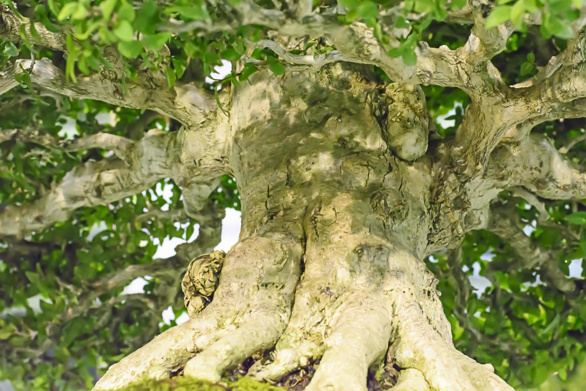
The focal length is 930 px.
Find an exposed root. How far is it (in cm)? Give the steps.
Location: (236, 346)
Endpoints: (185, 374), (283, 319)
Apparent size = √((283 - 185)² + (374 - 319)²) = 112 px
Actual size ≈ 6.4 cm
Depth = focal length × actual size / apparent size = 930 × 6.4 / 112 = 53.1 cm
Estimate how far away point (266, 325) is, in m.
0.554
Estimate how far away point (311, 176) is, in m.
0.638
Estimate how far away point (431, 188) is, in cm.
66.7
